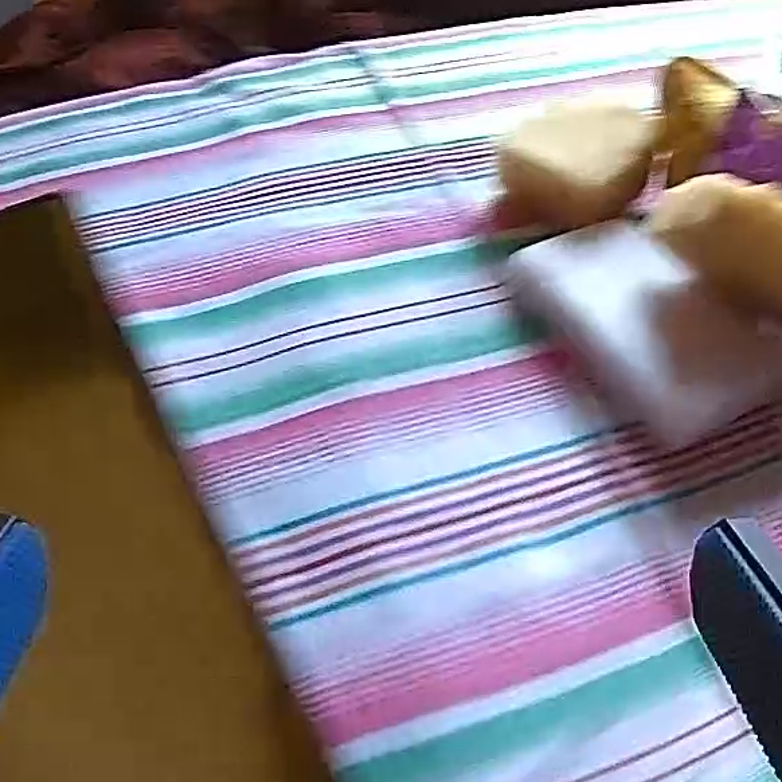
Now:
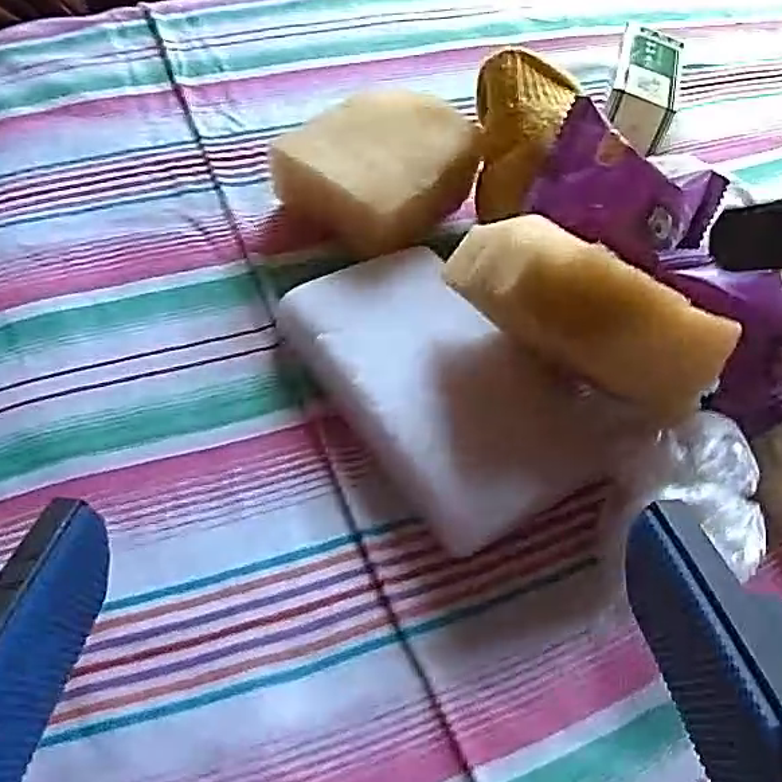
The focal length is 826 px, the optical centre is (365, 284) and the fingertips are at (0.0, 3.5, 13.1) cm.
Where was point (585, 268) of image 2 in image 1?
[763, 209]
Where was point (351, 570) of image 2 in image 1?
[583, 463]
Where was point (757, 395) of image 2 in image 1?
out of view
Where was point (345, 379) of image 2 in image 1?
[571, 318]
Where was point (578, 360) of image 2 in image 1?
[761, 291]
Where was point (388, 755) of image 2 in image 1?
[628, 602]
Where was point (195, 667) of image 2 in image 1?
[462, 538]
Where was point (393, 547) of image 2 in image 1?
[617, 445]
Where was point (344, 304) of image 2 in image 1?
[566, 259]
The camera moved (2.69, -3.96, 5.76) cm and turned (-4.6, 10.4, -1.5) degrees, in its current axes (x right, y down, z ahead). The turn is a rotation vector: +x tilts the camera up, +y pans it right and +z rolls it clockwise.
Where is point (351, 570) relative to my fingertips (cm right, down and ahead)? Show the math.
Same point in image 1: (583, 463)
Lens distortion: small
Corrected for the turn = (583, 463) rotated by (4.6, -10.4, 1.5) degrees = (423, 394)
Parallax in y = 394 − 570 = -176 px
Pixels from centre = 394 − 284 = 110 px
Depth = (focal length × move down − pixels from centre × move ahead) / parallax = (826 × (-3.96) − 110 × 5.76) / (-176) = (-3270.96 − 633.6) / (-176) = -3904.56 / (-176) = 22.2 cm
Right of the camera ≈ -0.4 cm
Down from the camera ≈ 8.0 cm
Offset = (right, down, depth) − fingertips = (-0.4, 8.0, 22.2) − (0.0, 3.5, 13.1) = (-0.4, 4.5, 9.1) cm
Is that point where the fingertips would close? no
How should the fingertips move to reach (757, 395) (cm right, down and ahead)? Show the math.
Same point in image 1: out of view, so can't triangulate
Estimated depth ≈ 23.4 cm
Right of the camera ≈ 12.1 cm
Down from the camera ≈ 3.4 cm
Offset = (right, down, depth) − fingertips = (12.1, 3.4, 23.4) − (0.0, 3.5, 13.1) = (12.1, -0.1, 10.3) cm
Is that point where the fingertips would close? no
